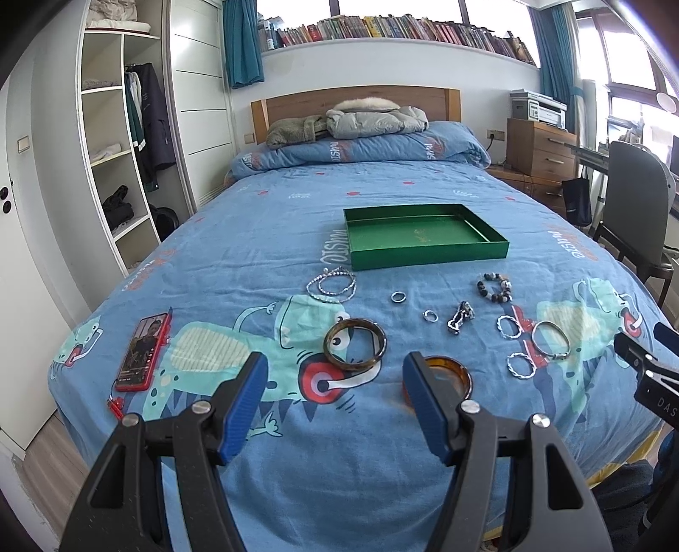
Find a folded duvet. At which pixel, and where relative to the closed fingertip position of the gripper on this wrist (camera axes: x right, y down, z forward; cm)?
[360,147], offset (13.4, -80.1, 116.0)

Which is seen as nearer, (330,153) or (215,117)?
(330,153)

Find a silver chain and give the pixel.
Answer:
(330,284)

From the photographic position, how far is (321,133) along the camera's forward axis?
131.2 cm

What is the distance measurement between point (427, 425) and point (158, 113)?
167.2cm

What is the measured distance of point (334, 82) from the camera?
146.8 cm

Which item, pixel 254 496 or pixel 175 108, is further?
pixel 175 108

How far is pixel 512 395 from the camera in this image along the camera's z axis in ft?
0.705

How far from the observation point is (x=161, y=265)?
564 mm

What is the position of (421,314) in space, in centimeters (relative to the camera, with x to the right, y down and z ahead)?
(11.3, 3.8, 33.3)

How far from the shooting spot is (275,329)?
0.339 metres

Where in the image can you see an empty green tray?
(428, 254)

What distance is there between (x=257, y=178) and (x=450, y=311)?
1238mm

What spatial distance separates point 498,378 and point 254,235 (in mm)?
568

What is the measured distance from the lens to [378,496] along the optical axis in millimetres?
174

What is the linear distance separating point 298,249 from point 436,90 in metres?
1.793

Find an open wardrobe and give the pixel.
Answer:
(114, 161)

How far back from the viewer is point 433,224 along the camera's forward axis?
1.801ft

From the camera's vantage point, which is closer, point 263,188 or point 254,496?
point 254,496

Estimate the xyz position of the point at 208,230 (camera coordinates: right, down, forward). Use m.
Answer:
(-0.379, -0.164, 0.697)

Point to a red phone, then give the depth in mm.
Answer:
(142, 352), 321 mm

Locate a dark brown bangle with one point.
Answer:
(355, 346)

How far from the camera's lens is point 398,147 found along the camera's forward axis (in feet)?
4.192
